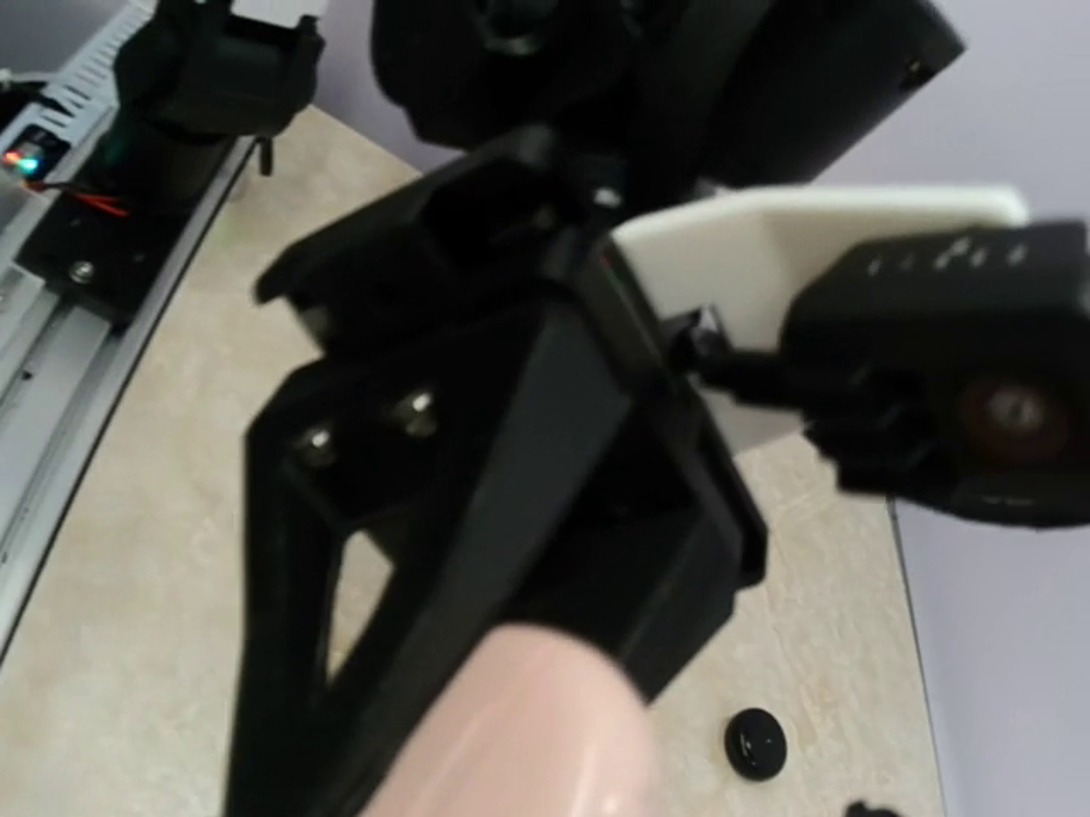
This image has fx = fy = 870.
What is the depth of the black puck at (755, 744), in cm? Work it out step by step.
Real size ≈ 4.7 cm
Edges: (755, 708), (755, 780)
Apparent size = 780 − 708 = 72 px
Distance from the camera = focal length × real size ÷ apparent size = 870 × 4.7 ÷ 72 = 56.8 cm
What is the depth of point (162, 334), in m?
0.439
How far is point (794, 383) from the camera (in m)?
0.121
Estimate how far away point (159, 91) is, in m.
0.376
